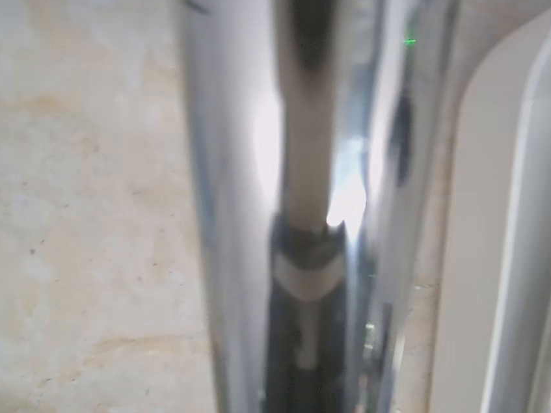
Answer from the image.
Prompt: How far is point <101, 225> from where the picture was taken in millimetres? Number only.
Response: 242

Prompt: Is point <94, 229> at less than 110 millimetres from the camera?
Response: No.

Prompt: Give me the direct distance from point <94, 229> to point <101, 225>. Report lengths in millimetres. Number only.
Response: 5

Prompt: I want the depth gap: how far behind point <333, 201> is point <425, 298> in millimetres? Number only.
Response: 200

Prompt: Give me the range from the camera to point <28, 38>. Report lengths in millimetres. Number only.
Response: 225

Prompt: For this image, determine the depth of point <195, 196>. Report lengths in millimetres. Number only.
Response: 239

